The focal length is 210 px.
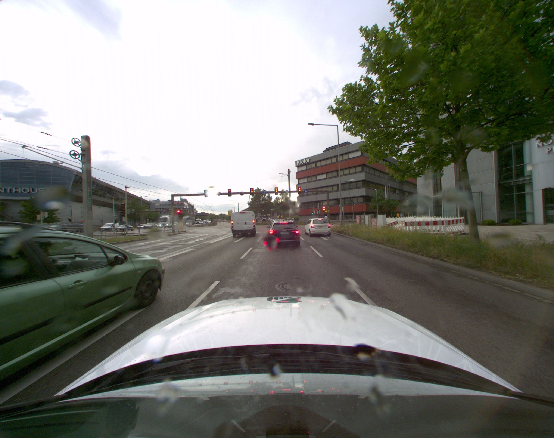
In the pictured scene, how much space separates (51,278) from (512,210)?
28068 mm

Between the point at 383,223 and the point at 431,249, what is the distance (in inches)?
396

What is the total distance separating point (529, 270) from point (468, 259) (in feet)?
4.32

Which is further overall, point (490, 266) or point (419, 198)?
point (419, 198)

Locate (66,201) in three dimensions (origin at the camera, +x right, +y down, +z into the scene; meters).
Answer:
(-61.59, -4.63, 59.46)

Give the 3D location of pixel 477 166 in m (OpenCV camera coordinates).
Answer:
(18.81, -4.88, 19.87)

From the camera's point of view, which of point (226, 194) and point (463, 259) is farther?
point (226, 194)

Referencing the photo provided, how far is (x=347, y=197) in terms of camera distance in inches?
2192

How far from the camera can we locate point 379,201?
4739 centimetres

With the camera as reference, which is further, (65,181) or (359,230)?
(65,181)

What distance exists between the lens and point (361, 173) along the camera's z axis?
5287 centimetres

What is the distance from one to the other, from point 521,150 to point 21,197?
92.2 metres

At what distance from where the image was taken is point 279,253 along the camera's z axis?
8.84 meters

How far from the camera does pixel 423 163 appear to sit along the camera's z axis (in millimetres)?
9300

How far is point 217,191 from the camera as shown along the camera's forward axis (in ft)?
95.1

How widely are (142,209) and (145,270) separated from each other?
262 ft

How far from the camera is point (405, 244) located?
908cm

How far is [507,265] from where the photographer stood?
16.5ft

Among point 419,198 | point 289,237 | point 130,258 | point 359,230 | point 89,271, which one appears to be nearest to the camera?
point 89,271

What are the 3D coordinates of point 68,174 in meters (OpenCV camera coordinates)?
(-55.91, -11.15, 54.52)

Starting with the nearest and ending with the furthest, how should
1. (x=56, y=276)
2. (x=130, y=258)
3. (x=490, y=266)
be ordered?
(x=56, y=276)
(x=130, y=258)
(x=490, y=266)

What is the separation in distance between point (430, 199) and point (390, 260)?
20378 mm

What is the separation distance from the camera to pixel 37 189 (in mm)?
51787
